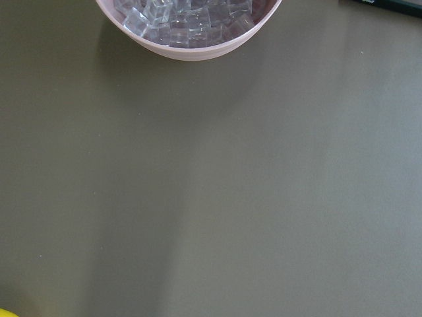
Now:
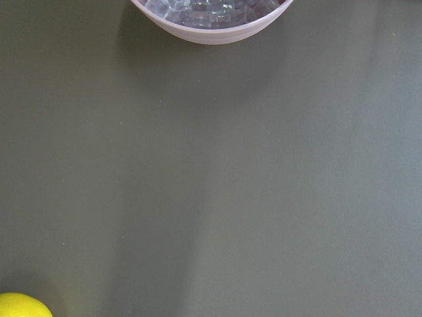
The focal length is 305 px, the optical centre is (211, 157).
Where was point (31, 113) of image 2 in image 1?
[9, 125]
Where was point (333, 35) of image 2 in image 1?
[306, 53]
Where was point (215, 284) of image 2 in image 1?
[193, 293]
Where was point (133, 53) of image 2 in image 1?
[112, 66]
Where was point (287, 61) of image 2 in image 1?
[263, 76]
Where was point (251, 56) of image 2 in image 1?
[228, 71]
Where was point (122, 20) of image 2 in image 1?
[102, 33]
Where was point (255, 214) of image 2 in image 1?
[232, 224]
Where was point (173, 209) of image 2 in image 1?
[152, 219]
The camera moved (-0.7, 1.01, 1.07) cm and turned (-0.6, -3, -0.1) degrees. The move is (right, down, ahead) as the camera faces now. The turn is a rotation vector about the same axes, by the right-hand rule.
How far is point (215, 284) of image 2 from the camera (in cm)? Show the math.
In image 1: (193, 293)
Lens distortion: small
Corrected for the turn = (193, 293) rotated by (0.6, 3, 0.1) degrees = (209, 289)
Disparity in x = 209 - 215 = -6 px, too small to triangulate
Depth ≈ 35.2 cm
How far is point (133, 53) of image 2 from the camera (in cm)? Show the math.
In image 1: (112, 66)
Lens distortion: small
Corrected for the turn = (112, 66) rotated by (0.6, 3, 0.1) degrees = (129, 64)
Disparity in y = 64 - 53 = 11 px
Pixels from centre = 64 - 157 = -93 px
Depth = (focal length * move down - pixels from centre * move ahead) / disparity = (305 * 1.01 - (-93) * 1.07) / 11 = (308.05 - (-99.51)) / 11 = 407.56 / 11 = 37.1 cm
